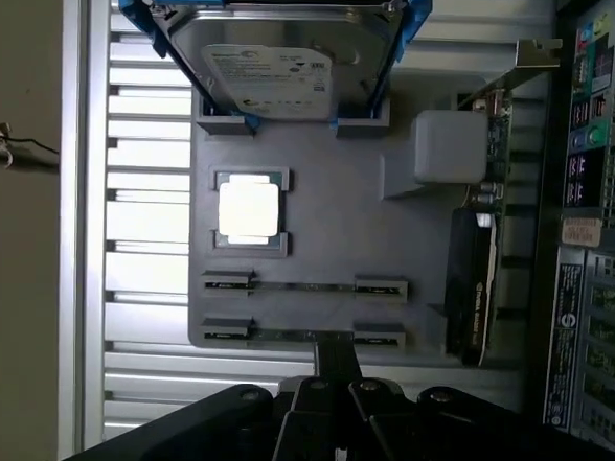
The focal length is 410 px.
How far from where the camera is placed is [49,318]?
118.3 centimetres

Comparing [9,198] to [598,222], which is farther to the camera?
[9,198]

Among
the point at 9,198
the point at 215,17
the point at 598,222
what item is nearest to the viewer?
the point at 215,17

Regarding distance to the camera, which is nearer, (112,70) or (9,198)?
(112,70)

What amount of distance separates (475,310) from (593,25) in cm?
20.0

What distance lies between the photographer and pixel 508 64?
0.307 meters

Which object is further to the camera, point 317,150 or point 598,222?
point 317,150

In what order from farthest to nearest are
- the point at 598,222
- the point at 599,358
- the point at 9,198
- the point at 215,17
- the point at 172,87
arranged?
the point at 9,198 > the point at 172,87 > the point at 599,358 > the point at 598,222 > the point at 215,17

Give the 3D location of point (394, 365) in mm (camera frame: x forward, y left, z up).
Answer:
(312, -67, -103)

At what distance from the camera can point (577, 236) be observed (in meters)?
0.270

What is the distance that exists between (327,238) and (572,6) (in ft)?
0.736

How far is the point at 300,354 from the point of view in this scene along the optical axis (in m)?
0.316

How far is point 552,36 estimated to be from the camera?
11.43 inches

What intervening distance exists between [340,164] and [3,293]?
4.268ft

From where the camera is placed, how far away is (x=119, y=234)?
31.9cm

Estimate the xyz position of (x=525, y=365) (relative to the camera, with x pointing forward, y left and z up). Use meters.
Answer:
(0.302, -0.161, -0.100)

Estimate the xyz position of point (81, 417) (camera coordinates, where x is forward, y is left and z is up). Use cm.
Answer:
(32.5, 18.3, -15.2)

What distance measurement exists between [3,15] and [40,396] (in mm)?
1123

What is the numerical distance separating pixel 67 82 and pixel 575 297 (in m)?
0.410

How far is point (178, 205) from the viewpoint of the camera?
0.316 m

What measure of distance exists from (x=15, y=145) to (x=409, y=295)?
50.3 centimetres

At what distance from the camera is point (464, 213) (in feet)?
0.817

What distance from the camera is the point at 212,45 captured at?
18.2cm
